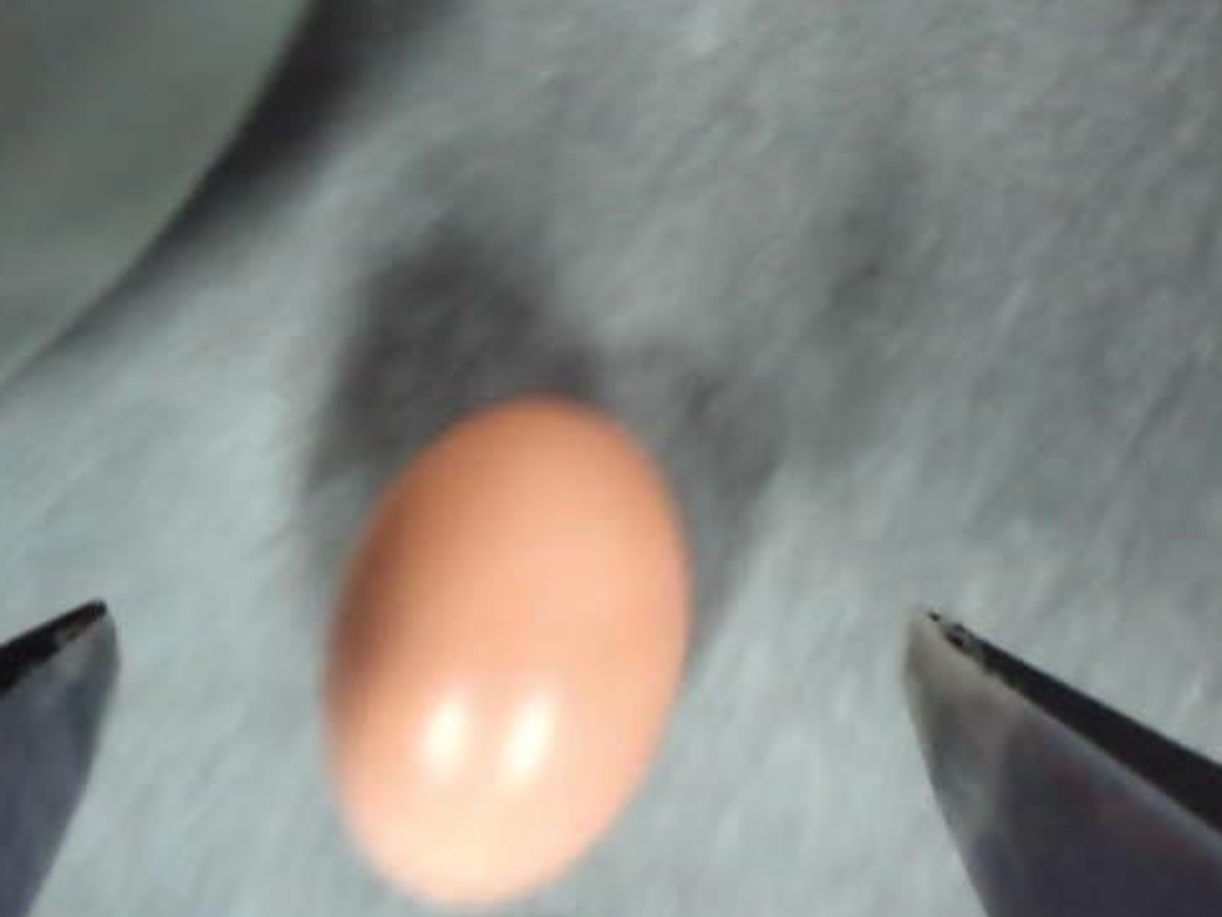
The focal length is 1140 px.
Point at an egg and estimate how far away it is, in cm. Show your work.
Location: (507, 648)
Edges: (430, 900), (582, 406)
Size in pixels = √((582 - 430)² + (900 - 406)²) = 517 px
True size ≈ 6.1 cm
Depth = focal length · true size / size in pixels = 1140 · 6.1 / 517 = 13.5 cm
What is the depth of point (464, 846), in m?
0.129
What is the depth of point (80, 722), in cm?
11.6
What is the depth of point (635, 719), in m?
0.131
